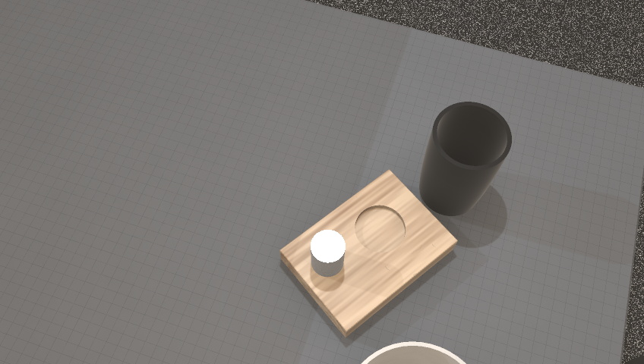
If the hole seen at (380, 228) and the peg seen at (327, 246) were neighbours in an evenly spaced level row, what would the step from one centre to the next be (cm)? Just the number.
5
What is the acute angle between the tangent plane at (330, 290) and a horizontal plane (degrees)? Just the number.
0
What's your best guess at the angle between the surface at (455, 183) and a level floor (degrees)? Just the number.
89
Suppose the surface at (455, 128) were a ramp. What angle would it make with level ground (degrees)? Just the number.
89
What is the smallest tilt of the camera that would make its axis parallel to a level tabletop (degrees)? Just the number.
64
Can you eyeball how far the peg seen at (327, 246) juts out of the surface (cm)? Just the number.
3
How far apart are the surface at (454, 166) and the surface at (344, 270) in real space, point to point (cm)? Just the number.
11
